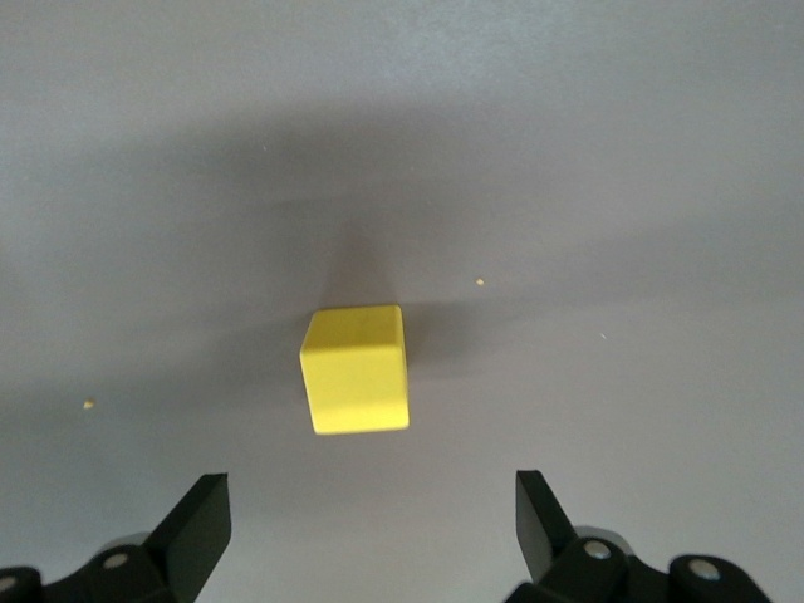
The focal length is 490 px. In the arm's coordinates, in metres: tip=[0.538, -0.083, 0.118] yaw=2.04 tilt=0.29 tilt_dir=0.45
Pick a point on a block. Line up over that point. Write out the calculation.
Block: at (358, 368)
Where the gripper would land: (382, 358)
Gap right in the picture: about -0.012 m
Gap up in the picture: about -0.005 m
Picture right, in the arm's axes = (cos(yaw), sin(yaw)) = (cos(2.04), sin(2.04)) = (-0.452, 0.892)
Picture up, in the arm's axes = (-sin(yaw), cos(yaw)) = (-0.892, -0.452)
Move = gap right * picture right + gap up * picture up = -0.012 * (-0.452, 0.892) + (-0.005) * (-0.892, -0.452) = (0.010, -0.008) m
New position = tip + move = (0.538, -0.083) + (0.010, -0.008) = (0.548, -0.091) m
Length of the move = sqrt(0.010^2 + (-0.008)^2) = 0.013 m
Already lined up (within 0.02 m)? 0.013 < 0.02, so yes
